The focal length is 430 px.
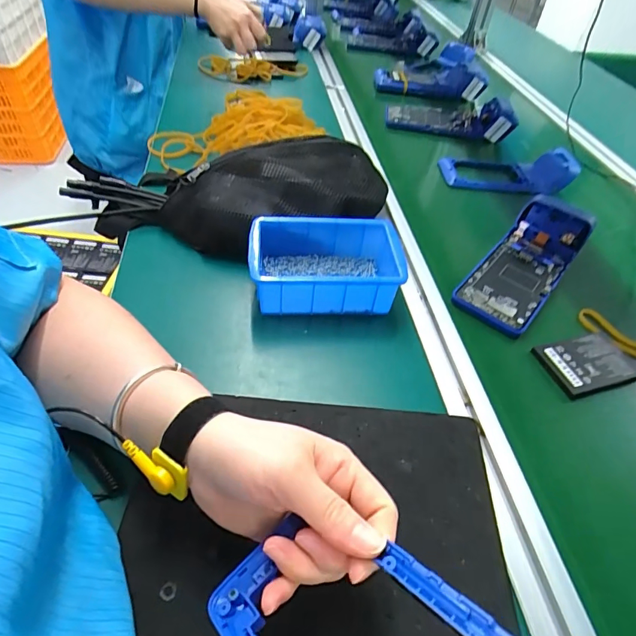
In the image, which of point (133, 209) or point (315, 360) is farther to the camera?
point (133, 209)

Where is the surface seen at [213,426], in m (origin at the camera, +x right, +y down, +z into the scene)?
(-0.059, 0.061, 0.242)

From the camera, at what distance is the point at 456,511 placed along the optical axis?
0.298 meters

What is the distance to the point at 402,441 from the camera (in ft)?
1.093

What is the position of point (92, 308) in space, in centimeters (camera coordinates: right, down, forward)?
(-17.3, -0.7, 33.0)

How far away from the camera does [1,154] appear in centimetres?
159.7

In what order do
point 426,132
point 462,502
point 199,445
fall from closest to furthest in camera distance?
point 199,445
point 462,502
point 426,132

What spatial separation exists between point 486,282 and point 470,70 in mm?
654

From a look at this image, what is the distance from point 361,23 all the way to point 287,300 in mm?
1109

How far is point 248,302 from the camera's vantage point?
429mm

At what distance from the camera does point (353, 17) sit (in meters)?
1.176

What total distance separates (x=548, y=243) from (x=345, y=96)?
19.31 inches

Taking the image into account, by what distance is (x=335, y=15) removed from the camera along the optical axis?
3.859ft

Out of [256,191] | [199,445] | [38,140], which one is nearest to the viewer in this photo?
[199,445]

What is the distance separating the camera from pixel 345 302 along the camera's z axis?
0.414 meters

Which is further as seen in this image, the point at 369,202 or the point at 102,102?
the point at 102,102

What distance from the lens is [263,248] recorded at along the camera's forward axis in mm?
473

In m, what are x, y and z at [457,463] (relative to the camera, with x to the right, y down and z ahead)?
(0.105, 0.109, 0.322)

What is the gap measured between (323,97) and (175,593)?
27.60 inches

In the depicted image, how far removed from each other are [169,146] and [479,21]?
1142mm

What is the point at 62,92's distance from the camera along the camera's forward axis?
2.633ft

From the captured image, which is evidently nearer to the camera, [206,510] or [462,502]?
[206,510]

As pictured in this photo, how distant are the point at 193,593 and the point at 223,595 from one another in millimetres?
58
